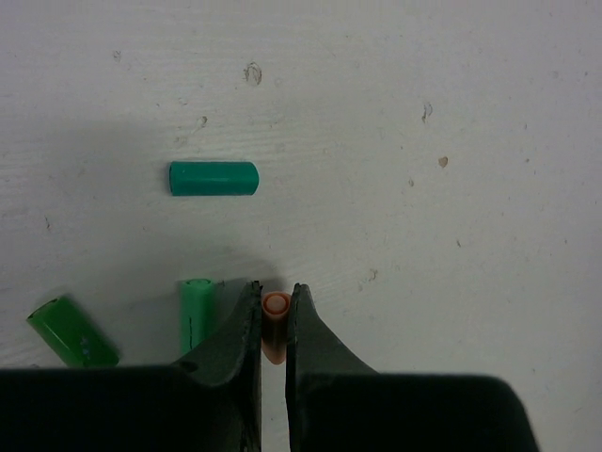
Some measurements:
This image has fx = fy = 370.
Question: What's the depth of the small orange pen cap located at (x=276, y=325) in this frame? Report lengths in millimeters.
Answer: Roughly 105 mm

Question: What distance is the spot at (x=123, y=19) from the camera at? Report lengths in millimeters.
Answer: Roughly 118 mm

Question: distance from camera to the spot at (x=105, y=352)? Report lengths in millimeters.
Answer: Roughly 124 mm

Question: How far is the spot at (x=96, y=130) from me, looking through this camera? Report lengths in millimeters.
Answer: Roughly 119 mm

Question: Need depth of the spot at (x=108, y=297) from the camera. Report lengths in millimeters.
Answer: Roughly 127 mm

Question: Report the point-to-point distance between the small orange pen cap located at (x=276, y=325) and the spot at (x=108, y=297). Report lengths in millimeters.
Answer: Roughly 64 mm

